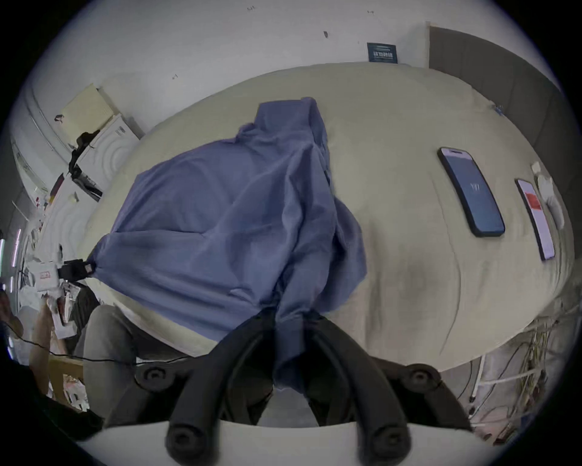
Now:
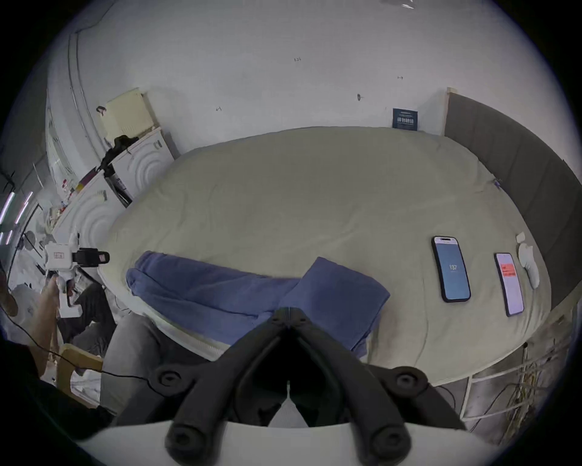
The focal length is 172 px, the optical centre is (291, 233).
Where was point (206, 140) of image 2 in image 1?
[168, 112]
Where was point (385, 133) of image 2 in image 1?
[362, 66]
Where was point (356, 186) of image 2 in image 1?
[328, 104]
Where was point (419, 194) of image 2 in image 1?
[411, 108]
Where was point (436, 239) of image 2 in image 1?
[445, 151]
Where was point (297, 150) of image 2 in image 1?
[258, 90]
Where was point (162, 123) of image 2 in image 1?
[123, 109]
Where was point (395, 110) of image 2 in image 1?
[369, 44]
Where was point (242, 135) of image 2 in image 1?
[205, 96]
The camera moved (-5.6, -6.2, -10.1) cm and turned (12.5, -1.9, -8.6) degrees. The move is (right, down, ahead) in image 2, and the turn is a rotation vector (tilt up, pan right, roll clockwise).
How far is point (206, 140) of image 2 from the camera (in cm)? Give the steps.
Match in image 1: (168, 112)
Lens distortion: too large to triangulate
Estimated depth ≈ 121.7 cm
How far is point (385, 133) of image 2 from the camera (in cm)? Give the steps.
Match in image 1: (362, 66)
Lens distortion: too large to triangulate
Estimated depth ≈ 74.7 cm
